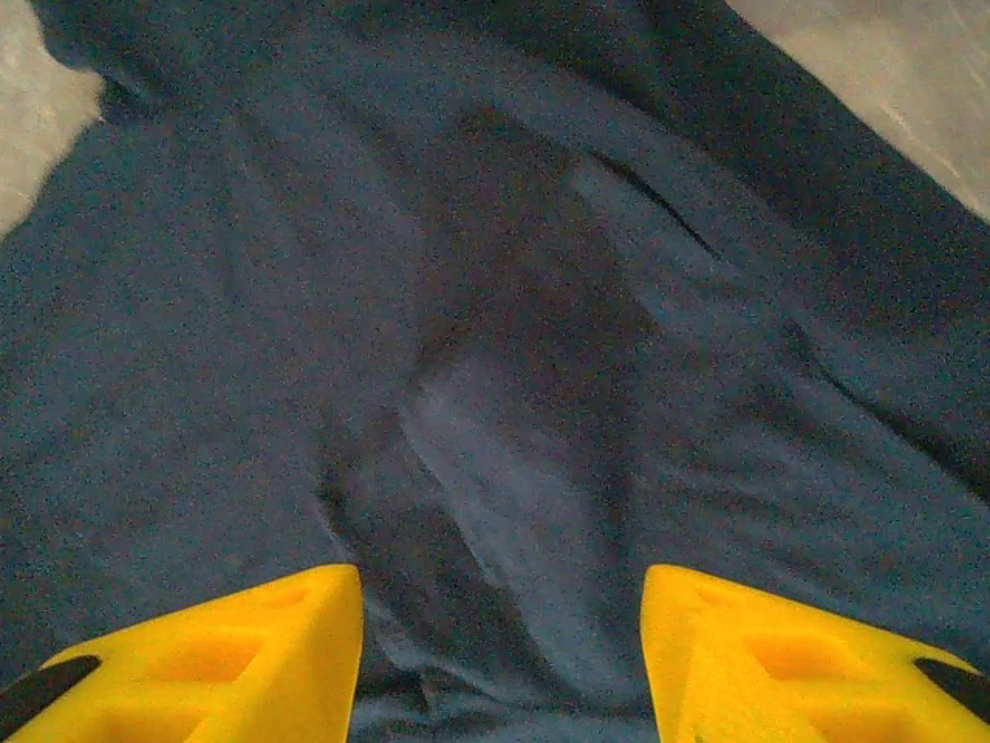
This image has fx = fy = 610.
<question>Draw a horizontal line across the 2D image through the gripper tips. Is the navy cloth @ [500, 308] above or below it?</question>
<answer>Above.</answer>
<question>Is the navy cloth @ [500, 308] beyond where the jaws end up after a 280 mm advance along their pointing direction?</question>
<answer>No.</answer>
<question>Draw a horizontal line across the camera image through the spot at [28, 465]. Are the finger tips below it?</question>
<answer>Yes.</answer>
